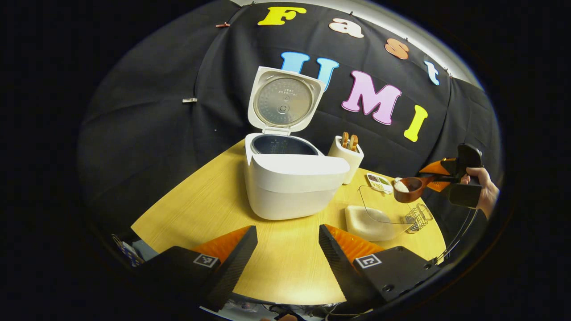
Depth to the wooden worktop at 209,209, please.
311 millimeters
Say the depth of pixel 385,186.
589 millimeters
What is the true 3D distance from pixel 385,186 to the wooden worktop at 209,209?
750 millimeters
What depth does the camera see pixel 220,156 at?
560 millimeters
